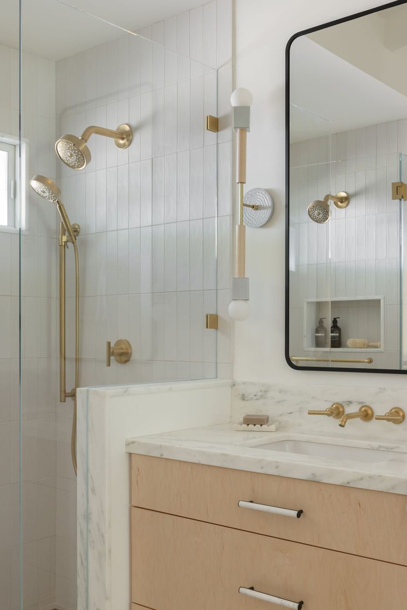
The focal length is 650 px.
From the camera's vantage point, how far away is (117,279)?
2.03 metres

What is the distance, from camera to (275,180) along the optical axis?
92.9 inches

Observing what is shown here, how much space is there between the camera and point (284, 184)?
7.67ft

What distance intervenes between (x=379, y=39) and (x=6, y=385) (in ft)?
6.28

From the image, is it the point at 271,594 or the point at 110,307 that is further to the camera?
the point at 110,307

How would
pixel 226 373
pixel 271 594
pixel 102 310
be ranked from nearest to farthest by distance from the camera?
1. pixel 271 594
2. pixel 102 310
3. pixel 226 373

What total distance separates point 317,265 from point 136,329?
0.65 m

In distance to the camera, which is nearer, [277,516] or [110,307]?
[277,516]

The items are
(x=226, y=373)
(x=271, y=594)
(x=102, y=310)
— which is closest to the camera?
(x=271, y=594)

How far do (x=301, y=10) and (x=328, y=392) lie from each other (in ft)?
4.40

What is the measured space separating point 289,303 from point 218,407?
45 centimetres

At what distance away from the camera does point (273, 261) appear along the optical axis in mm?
2342

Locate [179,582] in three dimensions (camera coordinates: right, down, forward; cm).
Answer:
(-7, 77, 176)

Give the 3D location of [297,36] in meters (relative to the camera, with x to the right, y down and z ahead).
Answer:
(0.33, -0.94, 2.29)

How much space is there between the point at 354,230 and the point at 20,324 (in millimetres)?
1076

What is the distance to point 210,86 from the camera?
8.06 ft

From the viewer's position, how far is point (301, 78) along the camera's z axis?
2.27 metres

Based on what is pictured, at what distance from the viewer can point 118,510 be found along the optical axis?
187 cm

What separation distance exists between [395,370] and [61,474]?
1.05 m

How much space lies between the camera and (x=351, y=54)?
2147 millimetres

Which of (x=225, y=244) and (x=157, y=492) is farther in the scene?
(x=225, y=244)

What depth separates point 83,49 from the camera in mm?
1951

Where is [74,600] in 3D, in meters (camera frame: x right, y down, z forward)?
(-0.38, 0.86, 1.86)
